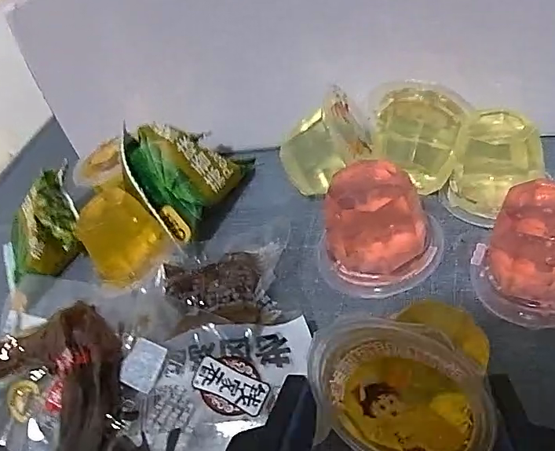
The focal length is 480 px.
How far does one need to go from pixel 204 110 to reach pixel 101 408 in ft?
0.497

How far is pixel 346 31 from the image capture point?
0.185 metres

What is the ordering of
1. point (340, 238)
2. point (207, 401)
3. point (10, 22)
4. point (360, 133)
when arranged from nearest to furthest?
point (207, 401), point (340, 238), point (360, 133), point (10, 22)

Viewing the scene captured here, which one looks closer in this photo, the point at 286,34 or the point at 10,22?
the point at 286,34

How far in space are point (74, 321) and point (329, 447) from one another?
10.2cm

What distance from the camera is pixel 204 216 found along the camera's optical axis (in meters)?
0.221

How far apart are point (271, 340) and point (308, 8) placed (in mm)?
129

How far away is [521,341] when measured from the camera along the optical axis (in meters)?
0.128

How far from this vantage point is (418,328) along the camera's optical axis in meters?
0.096

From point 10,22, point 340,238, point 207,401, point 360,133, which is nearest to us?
point 207,401

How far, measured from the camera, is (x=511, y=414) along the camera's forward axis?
0.281ft

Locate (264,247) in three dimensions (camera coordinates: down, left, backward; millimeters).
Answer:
(9, 5, -194)

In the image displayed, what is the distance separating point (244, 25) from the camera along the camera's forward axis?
19.6 cm

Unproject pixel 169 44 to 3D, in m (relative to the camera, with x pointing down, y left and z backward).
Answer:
(-0.084, 0.053, -0.212)

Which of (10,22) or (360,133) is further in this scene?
(10,22)

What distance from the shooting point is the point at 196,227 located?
204 millimetres

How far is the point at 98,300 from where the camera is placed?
20.5 centimetres

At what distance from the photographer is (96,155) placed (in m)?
0.240

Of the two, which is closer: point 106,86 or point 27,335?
point 27,335

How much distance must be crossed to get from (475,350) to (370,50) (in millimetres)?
135

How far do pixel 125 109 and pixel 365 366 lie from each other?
0.670 feet

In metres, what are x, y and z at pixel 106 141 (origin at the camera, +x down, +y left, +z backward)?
(-0.050, 0.103, -0.271)

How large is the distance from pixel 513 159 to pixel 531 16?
59mm
